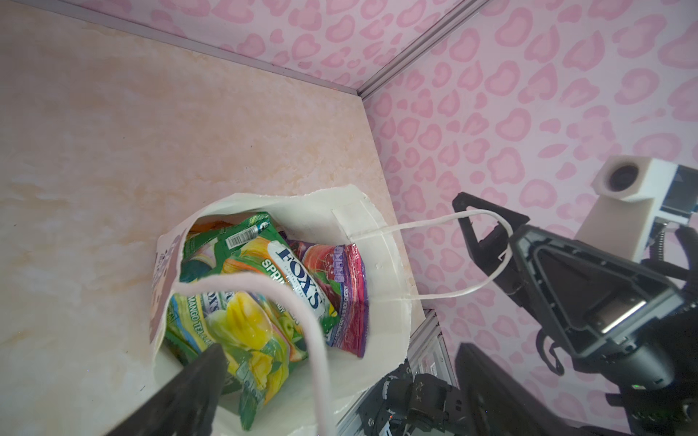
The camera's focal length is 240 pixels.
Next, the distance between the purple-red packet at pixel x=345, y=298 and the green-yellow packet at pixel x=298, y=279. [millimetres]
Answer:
58 mm or so.
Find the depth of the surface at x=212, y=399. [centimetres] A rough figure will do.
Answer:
Close to 9 cm.
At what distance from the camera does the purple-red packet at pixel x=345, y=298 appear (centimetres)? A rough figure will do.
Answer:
Maybe 28 cm.
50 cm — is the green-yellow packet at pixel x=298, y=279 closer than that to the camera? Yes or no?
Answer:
yes
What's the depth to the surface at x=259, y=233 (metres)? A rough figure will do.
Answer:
It's about 0.28 m away.
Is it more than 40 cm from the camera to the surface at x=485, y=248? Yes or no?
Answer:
no
